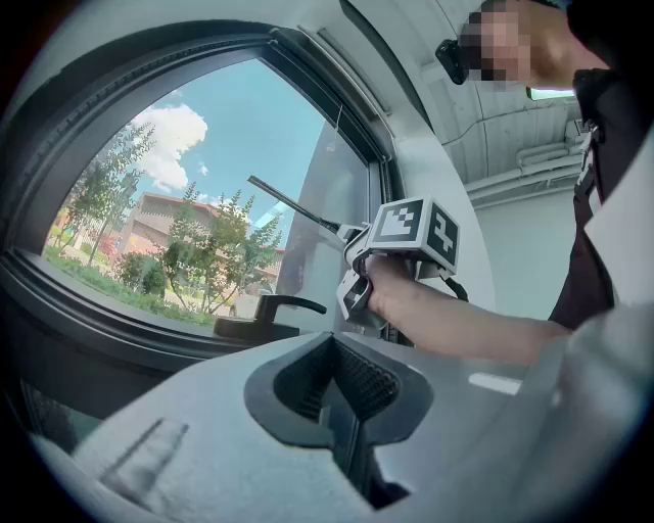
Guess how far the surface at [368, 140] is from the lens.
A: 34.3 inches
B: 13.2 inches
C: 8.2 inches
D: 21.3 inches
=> D: 21.3 inches
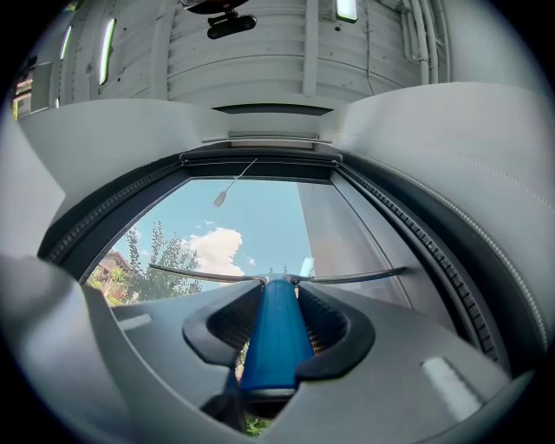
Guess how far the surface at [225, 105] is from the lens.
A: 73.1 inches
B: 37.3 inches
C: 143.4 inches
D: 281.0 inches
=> B: 37.3 inches
